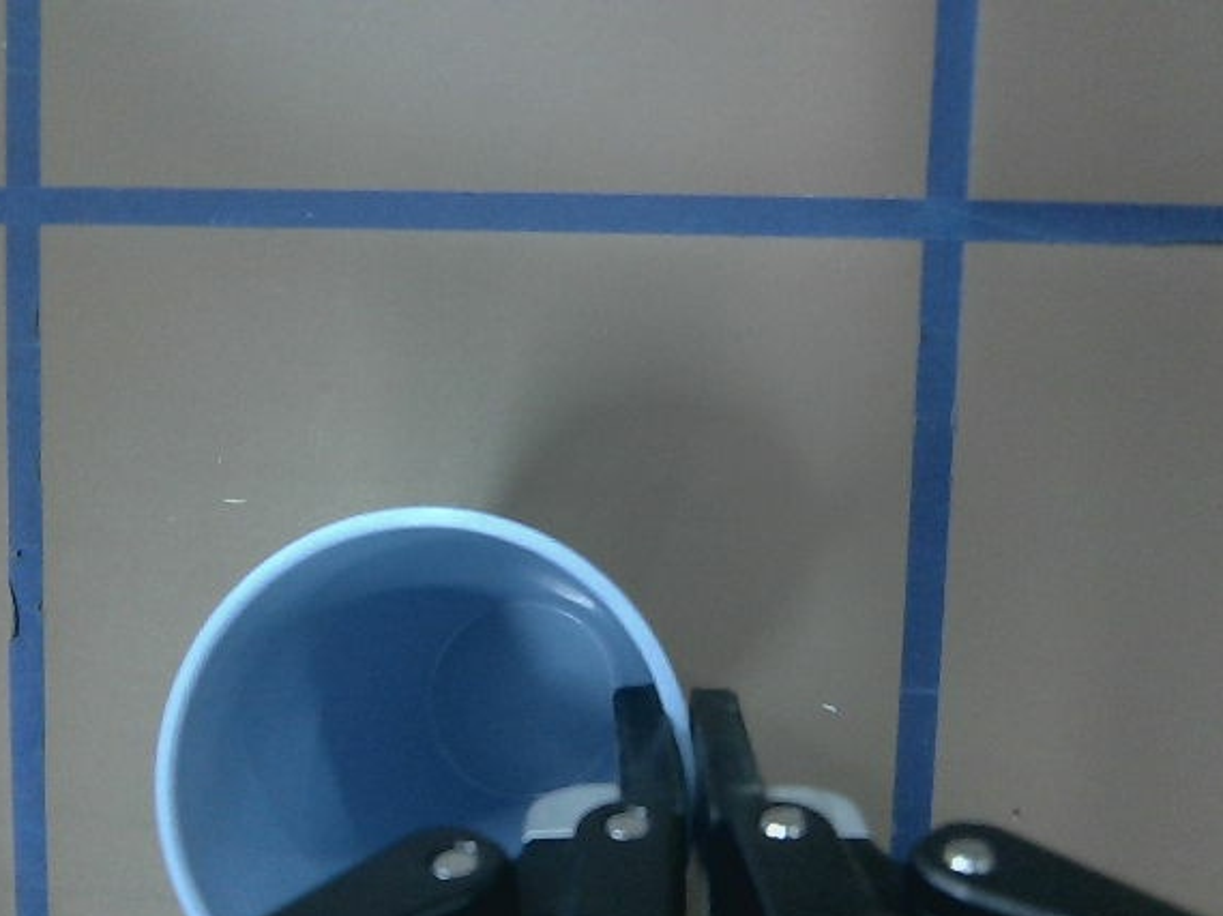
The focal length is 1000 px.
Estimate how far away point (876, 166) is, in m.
0.243
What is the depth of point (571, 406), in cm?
25.5
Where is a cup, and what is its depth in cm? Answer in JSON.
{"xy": [415, 670], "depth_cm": 22.7}
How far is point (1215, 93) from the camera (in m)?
0.234
